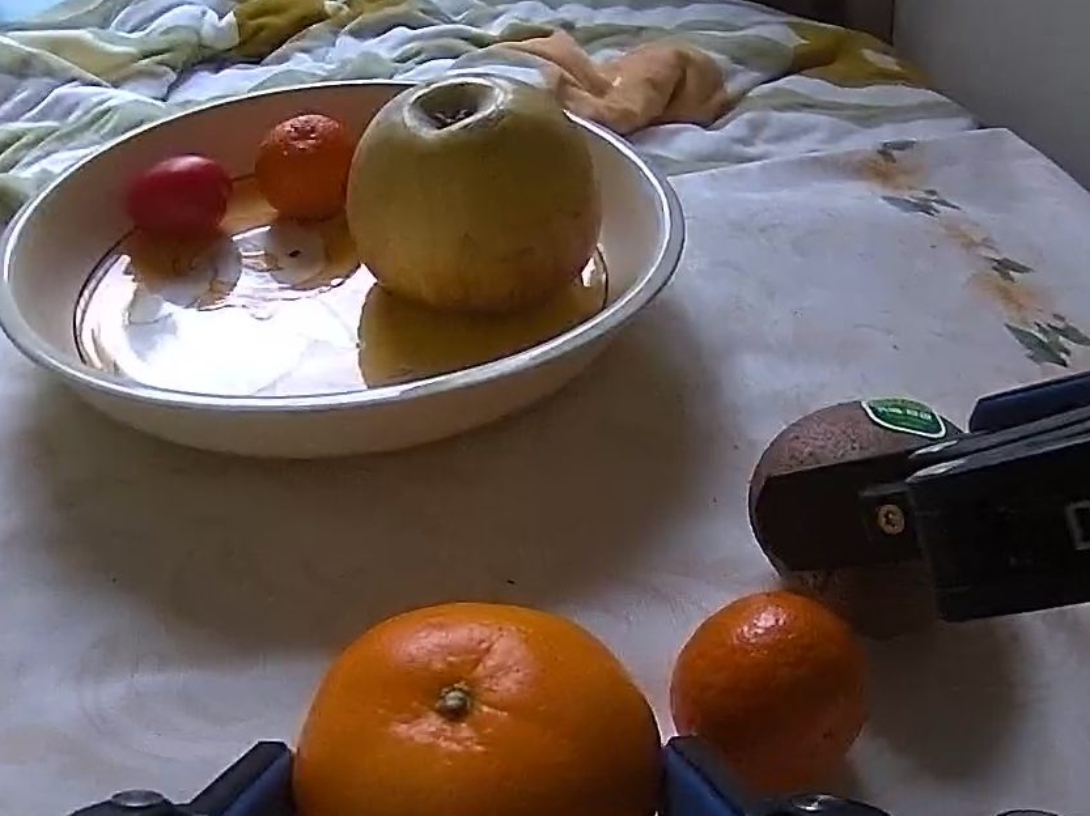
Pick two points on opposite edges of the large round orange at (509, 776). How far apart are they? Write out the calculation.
True size ≈ 5.2 cm
Edges: (293, 776), (660, 776)
Size in the image = 660 − 293 = 367 px
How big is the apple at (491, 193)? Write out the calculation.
True size ≈ 6.7 cm
Edges: (348, 193), (597, 193)
Size in the image = 597 − 348 = 249 px
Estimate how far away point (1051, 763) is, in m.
0.176
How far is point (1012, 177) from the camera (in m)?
0.360
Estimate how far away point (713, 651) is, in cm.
16.6
